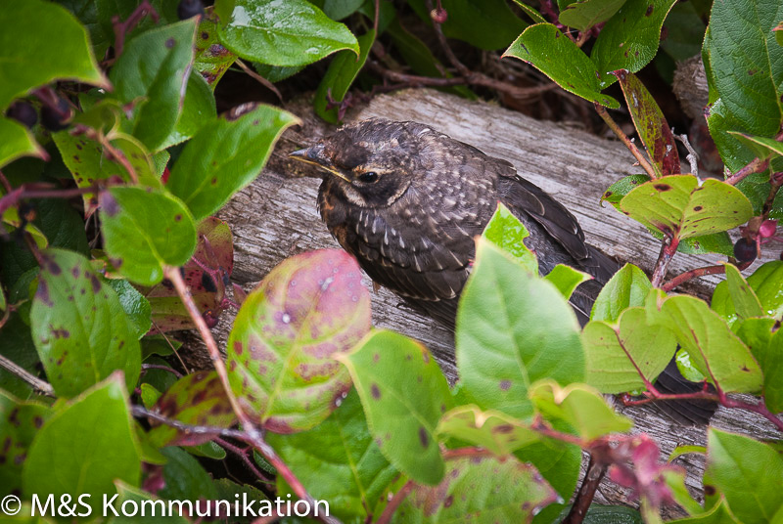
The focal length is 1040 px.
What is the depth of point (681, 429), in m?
0.39
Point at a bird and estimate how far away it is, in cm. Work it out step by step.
Location: (442, 218)
Opposite edges: (296, 151), (713, 409)
Size in the image = √((713 - 296)² + (409 - 151)²) = 490 px
Physical size ≈ 20.2 cm
Depth = focal length × physical size / size in the image = 1040 × 20.2 / 490 = 42.9 cm
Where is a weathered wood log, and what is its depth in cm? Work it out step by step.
Location: (539, 160)
Opposite edges: (273, 156), (774, 430)
Size in the image = √((774 - 273)² + (430 - 156)²) = 571 px
Physical size ≈ 25.4 cm
Depth = focal length × physical size / size in the image = 1040 × 25.4 / 571 = 46.3 cm
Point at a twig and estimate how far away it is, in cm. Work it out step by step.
Location: (457, 81)
Opposite edges: (367, 65), (557, 87)
Size in the image = √((557 - 367)² + (87 - 65)²) = 191 px
Physical size ≈ 9.4 cm
Depth = focal length × physical size / size in the image = 1040 × 9.4 / 191 = 51.2 cm
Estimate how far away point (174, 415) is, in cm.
28.2
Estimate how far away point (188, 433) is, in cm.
27.6
